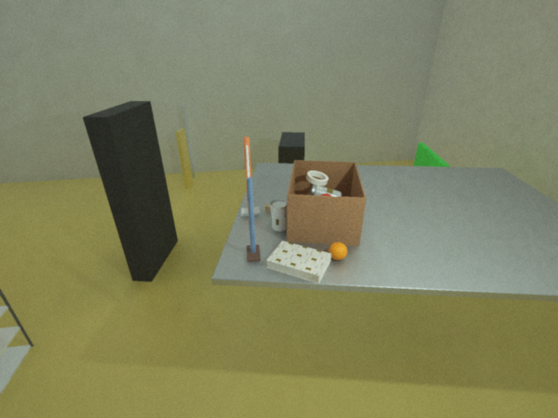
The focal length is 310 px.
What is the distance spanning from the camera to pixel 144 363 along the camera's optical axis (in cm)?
177.9

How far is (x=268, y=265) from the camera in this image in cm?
113.5

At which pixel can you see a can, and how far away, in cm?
[279,216], 131.5 cm

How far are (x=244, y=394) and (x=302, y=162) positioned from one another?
4.112ft

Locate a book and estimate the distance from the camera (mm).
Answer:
[299, 261], 1116 mm

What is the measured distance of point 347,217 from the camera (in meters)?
1.201

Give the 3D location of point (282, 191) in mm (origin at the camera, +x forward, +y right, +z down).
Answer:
(1720, 22, -96)

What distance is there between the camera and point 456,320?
2038 millimetres

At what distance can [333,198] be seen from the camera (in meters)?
1.169

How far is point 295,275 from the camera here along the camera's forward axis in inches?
43.20

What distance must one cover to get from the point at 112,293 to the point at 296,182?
1679 millimetres

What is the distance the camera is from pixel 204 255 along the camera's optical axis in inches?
105.55

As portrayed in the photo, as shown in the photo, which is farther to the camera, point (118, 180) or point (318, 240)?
point (118, 180)

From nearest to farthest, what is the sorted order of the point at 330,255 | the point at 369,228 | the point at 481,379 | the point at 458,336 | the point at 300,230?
the point at 330,255, the point at 300,230, the point at 369,228, the point at 481,379, the point at 458,336

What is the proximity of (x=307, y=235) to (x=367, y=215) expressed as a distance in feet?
1.262

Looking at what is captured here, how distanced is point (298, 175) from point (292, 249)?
19.82 inches

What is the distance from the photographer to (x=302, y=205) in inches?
47.19

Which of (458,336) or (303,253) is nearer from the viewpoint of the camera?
(303,253)

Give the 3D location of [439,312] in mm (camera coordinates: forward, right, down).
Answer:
(2101, 1099, 711)
